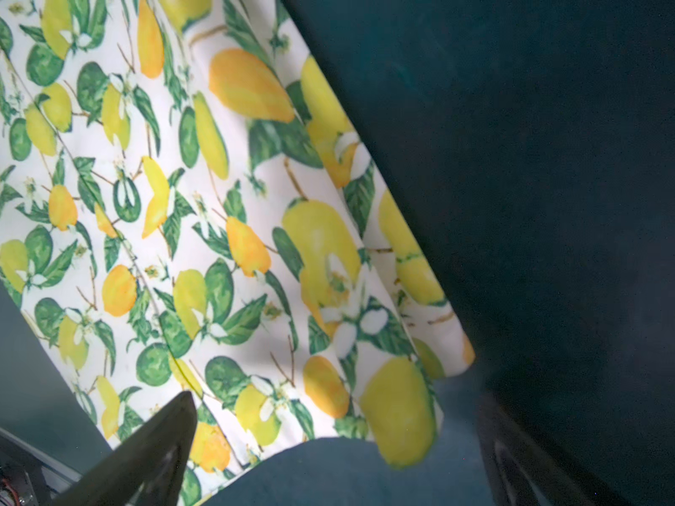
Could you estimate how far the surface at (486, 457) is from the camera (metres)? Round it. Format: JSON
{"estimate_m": 0.09}
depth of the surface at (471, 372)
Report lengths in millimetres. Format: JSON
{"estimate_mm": 99}
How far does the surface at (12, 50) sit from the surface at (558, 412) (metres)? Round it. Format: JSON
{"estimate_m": 0.27}
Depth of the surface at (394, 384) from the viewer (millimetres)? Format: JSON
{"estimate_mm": 77}
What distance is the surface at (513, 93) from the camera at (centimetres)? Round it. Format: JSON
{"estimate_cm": 8}
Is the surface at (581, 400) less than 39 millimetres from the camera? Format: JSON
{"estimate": false}
